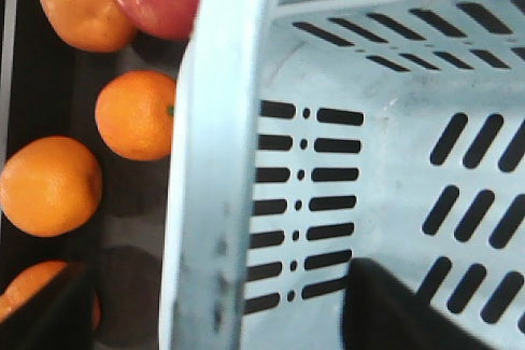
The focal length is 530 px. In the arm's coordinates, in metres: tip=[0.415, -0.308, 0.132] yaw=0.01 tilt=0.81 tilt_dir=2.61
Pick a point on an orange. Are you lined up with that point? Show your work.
Orange: pixel (50, 185)
Spot straight below the gripper: (485, 227)
Offset right in the picture ≈ -0.336 m
Offset up in the picture ≈ 0.011 m
Picture right, in the arm's axes = (cos(yaw), sin(yaw)) = (cos(0.01), sin(0.01)) = (1.000, 0.010)
Picture up, in the arm's axes = (-sin(yaw), cos(yaw)) = (-0.010, 1.000)
Move = offset right × picture right + offset up × picture up = -0.336 × (1.000, 0.010) + 0.011 × (-0.010, 1.000) = (-0.336, 0.008) m
Target = tip + move = (0.415, -0.308) + (-0.336, 0.008) = (0.079, -0.300) m
Length of the move = √((-0.336)² + 0.008²) = 0.336 m
Lined up (within 0.02 m)? 0.336 ≥ 0.02, so no
